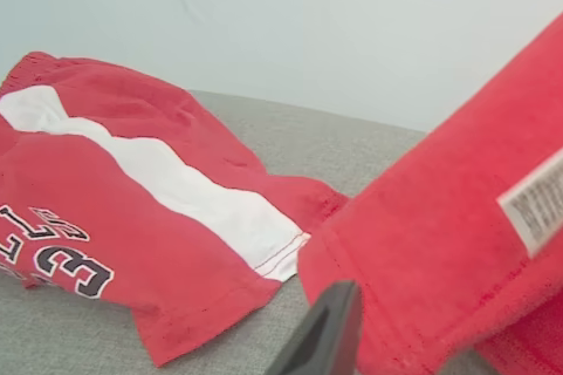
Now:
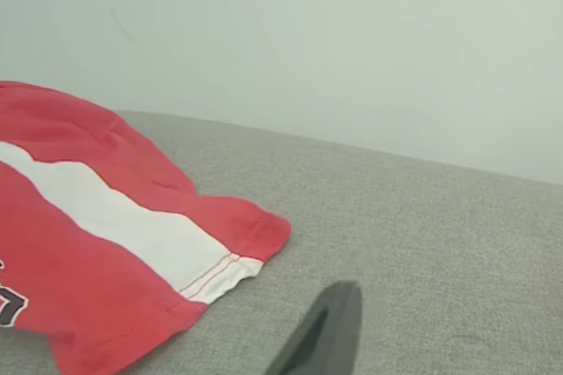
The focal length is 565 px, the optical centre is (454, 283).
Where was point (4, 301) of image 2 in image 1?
[90, 273]
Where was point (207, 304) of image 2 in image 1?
[281, 282]
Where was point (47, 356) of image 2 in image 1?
[129, 328]
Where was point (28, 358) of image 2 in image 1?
[111, 329]
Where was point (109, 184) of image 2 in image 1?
[184, 161]
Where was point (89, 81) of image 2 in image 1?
[153, 61]
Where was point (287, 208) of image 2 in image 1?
[353, 188]
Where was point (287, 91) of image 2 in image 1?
[345, 73]
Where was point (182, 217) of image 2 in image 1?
[254, 195]
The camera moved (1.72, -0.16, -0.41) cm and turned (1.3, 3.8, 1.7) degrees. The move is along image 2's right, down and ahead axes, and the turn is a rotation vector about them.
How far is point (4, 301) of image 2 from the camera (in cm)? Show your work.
Same point in image 1: (90, 273)
Lens distortion: too large to triangulate
Estimated depth ≈ 21.2 cm
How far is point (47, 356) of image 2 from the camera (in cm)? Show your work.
Same point in image 1: (129, 328)
Lens distortion: too large to triangulate
Estimated depth ≈ 22.4 cm
